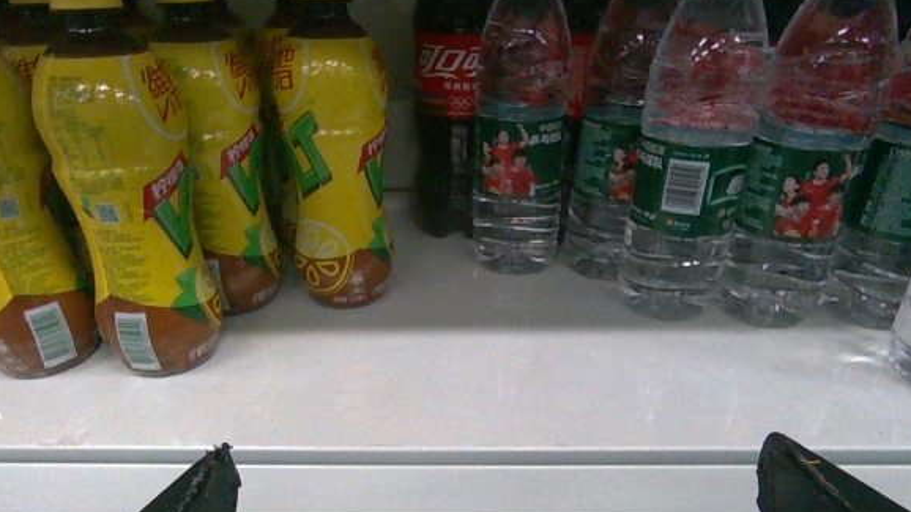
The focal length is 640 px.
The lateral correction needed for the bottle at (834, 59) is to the right.
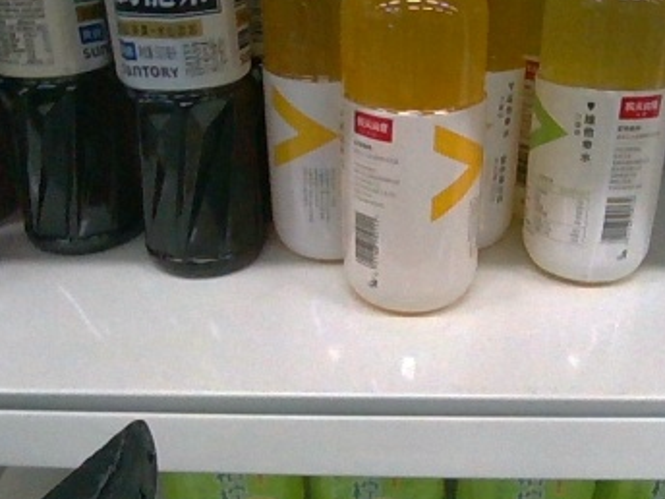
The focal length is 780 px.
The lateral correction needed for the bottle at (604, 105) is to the right.
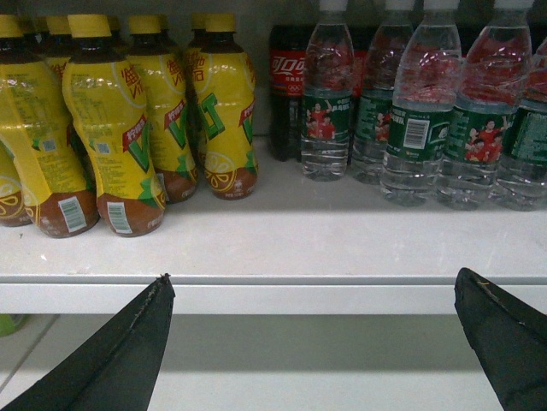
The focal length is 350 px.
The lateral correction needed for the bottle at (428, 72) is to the right.
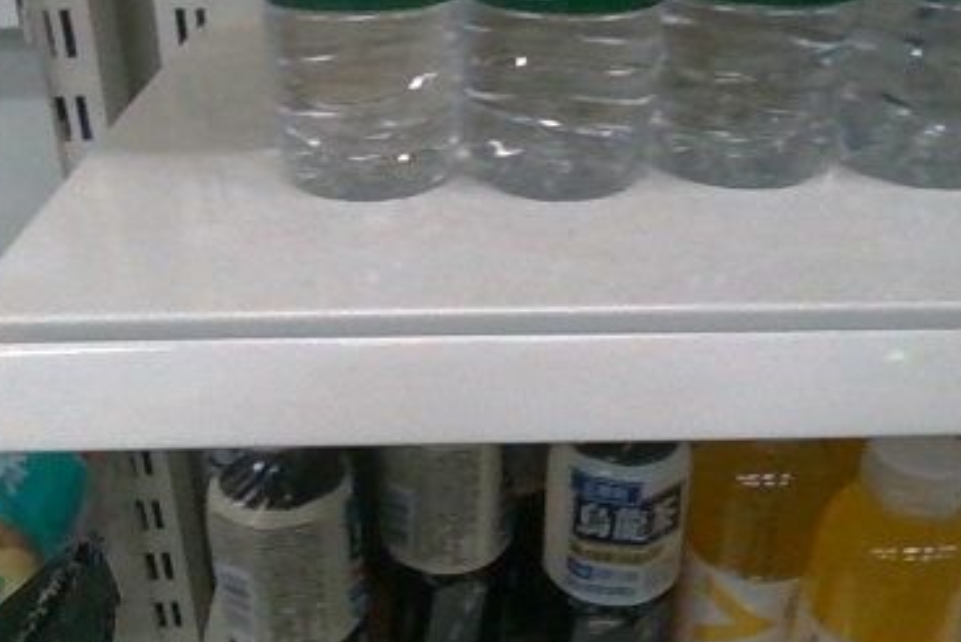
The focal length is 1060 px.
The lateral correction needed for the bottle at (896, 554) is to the right.
